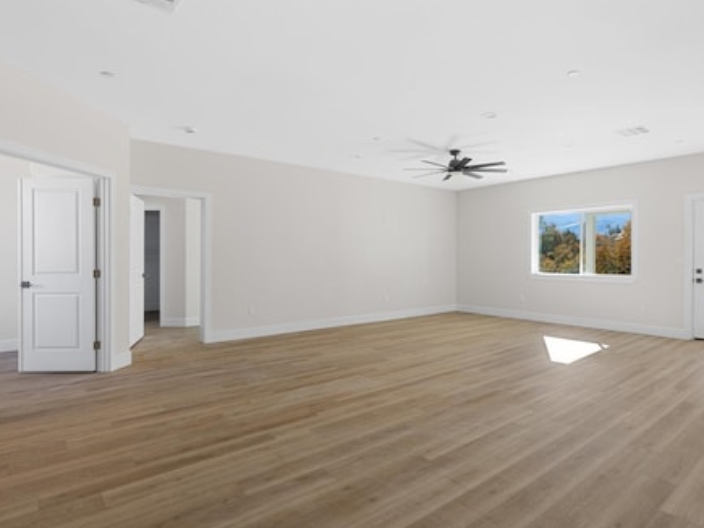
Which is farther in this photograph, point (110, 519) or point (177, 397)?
point (177, 397)

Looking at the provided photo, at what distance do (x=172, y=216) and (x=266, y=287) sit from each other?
112 inches

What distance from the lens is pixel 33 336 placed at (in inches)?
198

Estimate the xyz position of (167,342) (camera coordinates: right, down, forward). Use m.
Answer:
(-2.72, 1.18, 6.66)

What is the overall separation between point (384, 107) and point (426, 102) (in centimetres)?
47

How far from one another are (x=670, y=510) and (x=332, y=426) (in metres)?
2.14

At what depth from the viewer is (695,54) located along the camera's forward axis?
2852 mm

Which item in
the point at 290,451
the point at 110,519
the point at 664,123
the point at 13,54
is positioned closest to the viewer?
the point at 110,519

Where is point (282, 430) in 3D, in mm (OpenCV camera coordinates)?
(-487, 1225, 3149)

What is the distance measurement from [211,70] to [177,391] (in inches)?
117

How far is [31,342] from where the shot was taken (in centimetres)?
505

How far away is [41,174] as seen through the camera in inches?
212

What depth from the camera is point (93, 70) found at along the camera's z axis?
384cm

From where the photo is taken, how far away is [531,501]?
206cm

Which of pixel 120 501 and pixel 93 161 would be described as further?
pixel 93 161

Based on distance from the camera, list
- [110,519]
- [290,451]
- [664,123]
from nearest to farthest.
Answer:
[110,519], [290,451], [664,123]

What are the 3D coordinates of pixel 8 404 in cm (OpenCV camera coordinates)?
(-295, 122, 404)

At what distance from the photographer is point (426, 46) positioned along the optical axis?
9.97 feet

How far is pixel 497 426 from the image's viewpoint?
2.98 meters

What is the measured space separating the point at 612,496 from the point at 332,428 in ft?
6.10

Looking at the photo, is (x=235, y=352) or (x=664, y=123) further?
(x=235, y=352)

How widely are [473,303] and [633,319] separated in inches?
132

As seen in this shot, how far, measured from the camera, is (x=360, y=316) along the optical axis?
8.07 m
